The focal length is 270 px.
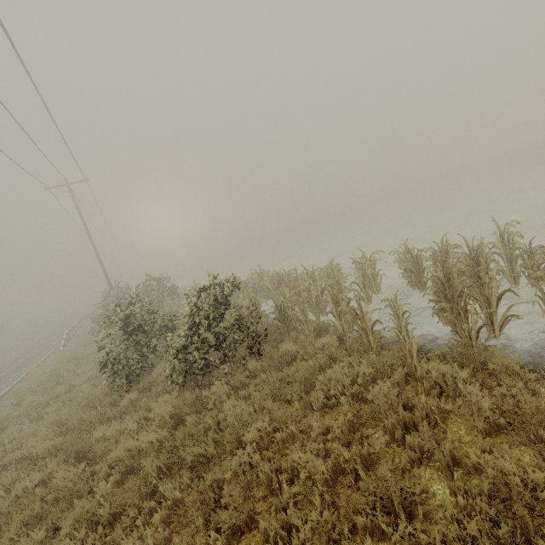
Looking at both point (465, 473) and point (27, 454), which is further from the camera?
point (27, 454)

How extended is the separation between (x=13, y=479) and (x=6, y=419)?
6258 mm

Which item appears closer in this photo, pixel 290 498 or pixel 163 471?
pixel 290 498

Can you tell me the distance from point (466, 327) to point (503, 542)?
2.94 metres

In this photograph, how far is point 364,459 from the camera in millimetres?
3807

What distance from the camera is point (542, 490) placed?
112 inches

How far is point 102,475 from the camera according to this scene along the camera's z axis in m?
5.46

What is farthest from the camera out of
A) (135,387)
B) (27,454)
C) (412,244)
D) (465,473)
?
(412,244)

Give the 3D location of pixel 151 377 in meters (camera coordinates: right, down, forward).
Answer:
(-3.91, 3.39, 8.79)

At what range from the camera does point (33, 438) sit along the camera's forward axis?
7418mm

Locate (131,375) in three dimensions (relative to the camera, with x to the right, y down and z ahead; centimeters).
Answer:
(-462, 339, 893)

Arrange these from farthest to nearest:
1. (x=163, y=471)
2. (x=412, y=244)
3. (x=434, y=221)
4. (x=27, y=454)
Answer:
(x=434, y=221)
(x=412, y=244)
(x=27, y=454)
(x=163, y=471)

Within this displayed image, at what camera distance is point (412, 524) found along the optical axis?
2.80 metres

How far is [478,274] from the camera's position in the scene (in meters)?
5.38

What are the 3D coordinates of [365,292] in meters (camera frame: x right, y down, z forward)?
(3.09, 0.66, 9.03)

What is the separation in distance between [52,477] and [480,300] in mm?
9468

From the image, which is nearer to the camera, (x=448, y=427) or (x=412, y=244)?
(x=448, y=427)

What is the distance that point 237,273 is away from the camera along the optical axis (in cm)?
3384

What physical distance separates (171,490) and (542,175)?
32593 mm
